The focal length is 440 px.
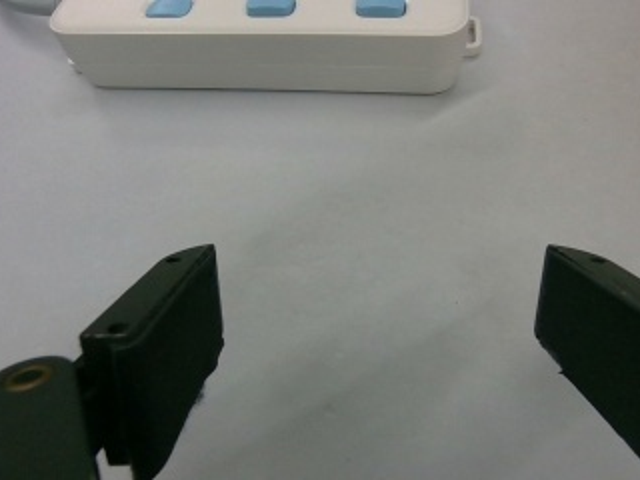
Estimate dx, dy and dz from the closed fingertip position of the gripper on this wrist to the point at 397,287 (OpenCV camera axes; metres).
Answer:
(0.008, 0.008, 0.026)

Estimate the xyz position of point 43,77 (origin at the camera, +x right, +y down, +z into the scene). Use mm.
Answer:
(-130, -77, 212)

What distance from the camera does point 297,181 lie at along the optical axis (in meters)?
0.164

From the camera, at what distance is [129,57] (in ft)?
0.597

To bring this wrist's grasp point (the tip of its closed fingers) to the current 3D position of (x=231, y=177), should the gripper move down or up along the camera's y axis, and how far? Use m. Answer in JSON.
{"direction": "up", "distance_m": 0.032}

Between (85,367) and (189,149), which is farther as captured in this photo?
(189,149)

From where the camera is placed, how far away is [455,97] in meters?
0.176

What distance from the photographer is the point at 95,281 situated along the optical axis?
15.3 cm

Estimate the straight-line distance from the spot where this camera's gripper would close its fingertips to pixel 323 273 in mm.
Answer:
35

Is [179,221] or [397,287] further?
[179,221]

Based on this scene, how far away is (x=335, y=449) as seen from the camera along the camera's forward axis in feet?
0.386

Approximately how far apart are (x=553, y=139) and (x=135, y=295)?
0.155 meters

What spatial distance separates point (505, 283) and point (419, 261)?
0.092ft

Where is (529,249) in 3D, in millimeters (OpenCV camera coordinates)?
(69, 3, 140)

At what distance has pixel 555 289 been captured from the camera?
0.088 meters

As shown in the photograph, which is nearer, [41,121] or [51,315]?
[51,315]

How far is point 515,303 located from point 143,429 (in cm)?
10.9

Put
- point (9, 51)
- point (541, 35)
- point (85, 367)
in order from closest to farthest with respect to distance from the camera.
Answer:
point (85, 367) < point (541, 35) < point (9, 51)

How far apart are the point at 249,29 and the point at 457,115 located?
0.087 meters

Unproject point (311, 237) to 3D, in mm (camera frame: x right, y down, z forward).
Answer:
(-3, -1, 152)

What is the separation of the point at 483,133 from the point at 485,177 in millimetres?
21

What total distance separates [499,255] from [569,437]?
0.056 meters

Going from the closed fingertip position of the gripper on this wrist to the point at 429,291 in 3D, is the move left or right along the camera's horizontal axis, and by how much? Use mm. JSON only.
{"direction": "right", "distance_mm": 18}

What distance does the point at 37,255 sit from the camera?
16.1cm

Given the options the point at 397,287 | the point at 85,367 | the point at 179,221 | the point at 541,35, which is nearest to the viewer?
the point at 85,367

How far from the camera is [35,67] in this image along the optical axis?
21.6 centimetres

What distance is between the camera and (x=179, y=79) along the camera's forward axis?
18.8cm
